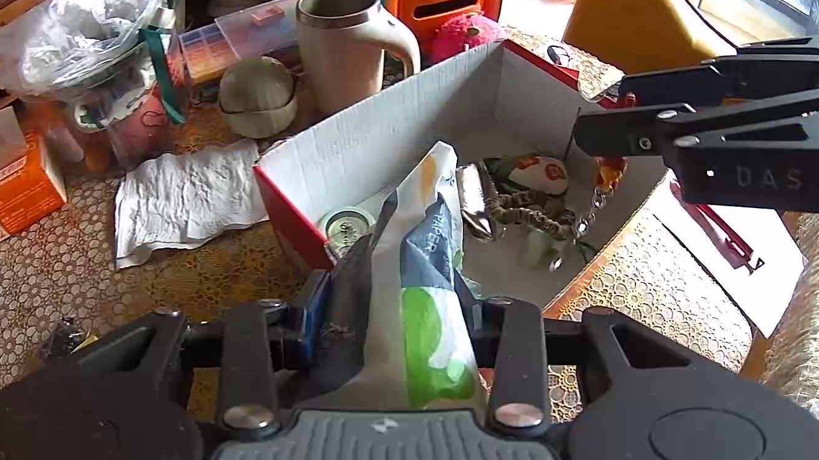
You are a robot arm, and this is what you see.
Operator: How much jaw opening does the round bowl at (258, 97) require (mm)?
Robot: ~84 millimeters.
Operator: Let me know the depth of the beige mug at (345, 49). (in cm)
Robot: ~45.0 centimeters.
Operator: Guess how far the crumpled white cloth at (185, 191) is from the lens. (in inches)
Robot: ~17.6 inches.
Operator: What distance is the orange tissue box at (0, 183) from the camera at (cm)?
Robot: ~37.0 centimeters.
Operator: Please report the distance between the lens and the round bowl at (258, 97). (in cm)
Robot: ~45.3 centimeters.
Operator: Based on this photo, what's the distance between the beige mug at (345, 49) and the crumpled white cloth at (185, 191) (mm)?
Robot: ~218 millimeters.
